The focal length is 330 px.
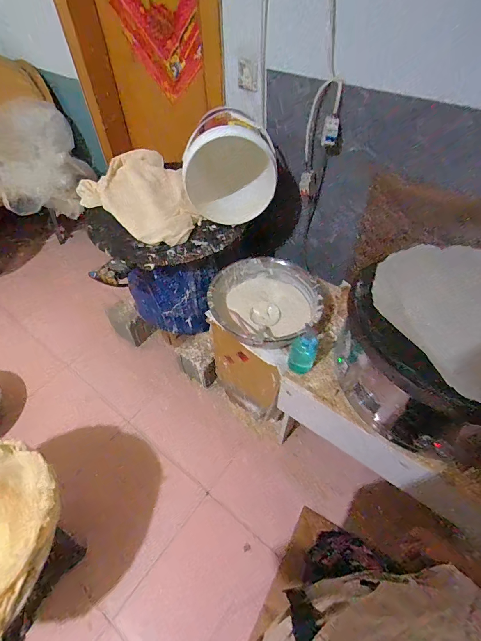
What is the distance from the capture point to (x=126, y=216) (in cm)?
116.6

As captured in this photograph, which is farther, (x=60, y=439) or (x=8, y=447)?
(x=60, y=439)

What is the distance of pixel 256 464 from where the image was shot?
59.43 inches

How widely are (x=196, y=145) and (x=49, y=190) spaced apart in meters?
1.42

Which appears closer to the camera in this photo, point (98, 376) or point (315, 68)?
point (315, 68)

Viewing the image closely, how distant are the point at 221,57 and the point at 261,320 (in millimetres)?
940

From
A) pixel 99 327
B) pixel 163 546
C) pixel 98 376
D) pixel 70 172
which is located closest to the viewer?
pixel 163 546

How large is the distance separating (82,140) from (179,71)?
2.725 ft

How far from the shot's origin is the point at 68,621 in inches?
43.44

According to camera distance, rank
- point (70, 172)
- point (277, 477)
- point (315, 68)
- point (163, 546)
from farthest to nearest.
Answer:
point (70, 172)
point (277, 477)
point (163, 546)
point (315, 68)

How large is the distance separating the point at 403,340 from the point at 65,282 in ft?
7.92

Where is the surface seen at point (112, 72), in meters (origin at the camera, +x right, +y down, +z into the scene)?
(-0.633, -1.231, 1.627)

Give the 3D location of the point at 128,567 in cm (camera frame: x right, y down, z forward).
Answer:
(-40.8, 89.8, 119.6)

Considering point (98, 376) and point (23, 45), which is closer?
point (98, 376)

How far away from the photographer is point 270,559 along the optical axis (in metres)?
1.20

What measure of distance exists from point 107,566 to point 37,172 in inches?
80.45

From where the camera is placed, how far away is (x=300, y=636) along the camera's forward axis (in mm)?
422

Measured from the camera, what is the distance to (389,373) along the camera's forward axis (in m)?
0.76

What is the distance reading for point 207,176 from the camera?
1278 millimetres

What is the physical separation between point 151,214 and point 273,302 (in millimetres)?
524

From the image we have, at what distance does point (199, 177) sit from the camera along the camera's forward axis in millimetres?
1296

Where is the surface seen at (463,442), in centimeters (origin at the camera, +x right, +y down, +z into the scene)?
(49.4, 27.0, 72.9)

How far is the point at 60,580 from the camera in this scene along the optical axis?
1.16 m
